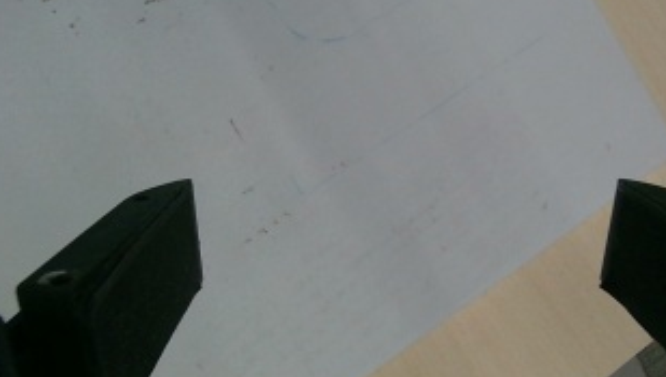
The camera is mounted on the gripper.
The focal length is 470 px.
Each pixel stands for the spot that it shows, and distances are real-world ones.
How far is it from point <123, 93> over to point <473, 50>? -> 22.9 cm.
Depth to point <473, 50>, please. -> 31.4 cm.
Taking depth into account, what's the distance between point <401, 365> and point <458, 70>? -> 20.3 cm.
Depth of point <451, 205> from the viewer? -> 31.2 cm.
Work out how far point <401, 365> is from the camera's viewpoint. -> 31.4 cm.
